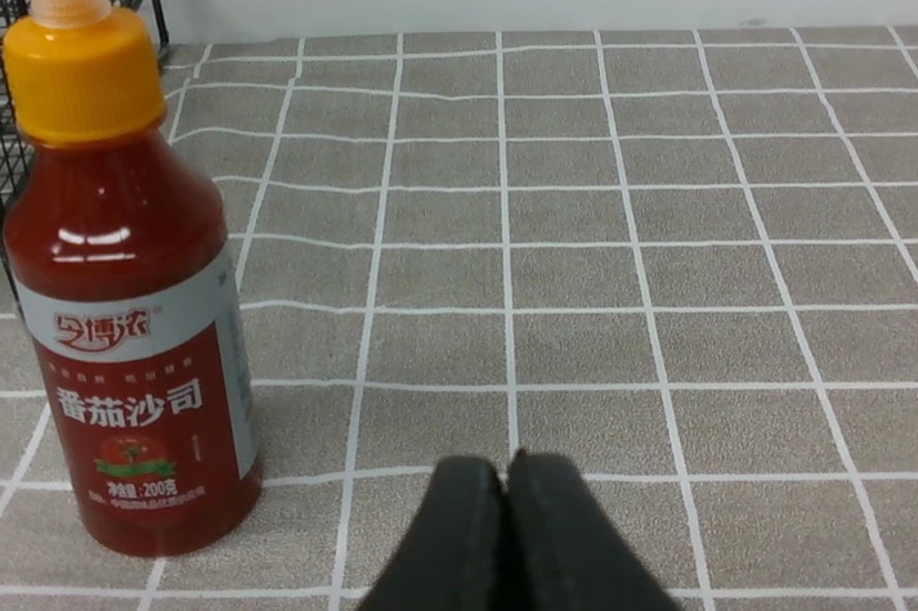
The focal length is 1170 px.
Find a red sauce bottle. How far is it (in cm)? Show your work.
Position in the image: (124, 272)
Endpoints: (7, 249), (217, 193)
Apparent size = sqrt((217 - 7)^2 + (249 - 193)^2) = 217 px
Physical size ≈ 5.1 cm
Distance = focal length * physical size / apparent size = 1170 * 5.1 / 217 = 27.5 cm
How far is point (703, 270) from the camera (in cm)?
43.2
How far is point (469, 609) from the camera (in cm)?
8.5
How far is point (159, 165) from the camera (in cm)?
27.9
